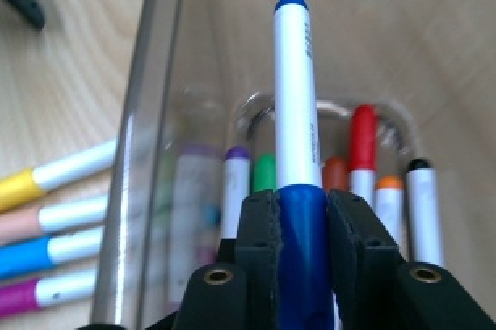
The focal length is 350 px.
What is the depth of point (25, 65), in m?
0.230
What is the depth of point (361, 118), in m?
0.217
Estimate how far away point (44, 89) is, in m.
0.226
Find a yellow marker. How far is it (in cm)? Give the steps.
Position in the image: (25, 186)
Edge pixels: (28, 168), (39, 197)
Span in pixels = sqrt((39 - 28)^2 + (197 - 168)^2) = 31 px
True span: about 1.7 cm
Distance = focal length * true span / span in pixels = 350 * 1.7 / 31 = 19.2 cm
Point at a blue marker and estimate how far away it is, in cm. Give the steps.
Position in the image: (12, 261)
Edge pixels: (26, 241), (33, 271)
Span in pixels = sqrt((33 - 26)^2 + (271 - 241)^2) = 31 px
True span: about 1.6 cm
Distance = focal length * true span / span in pixels = 350 * 1.6 / 31 = 18.1 cm
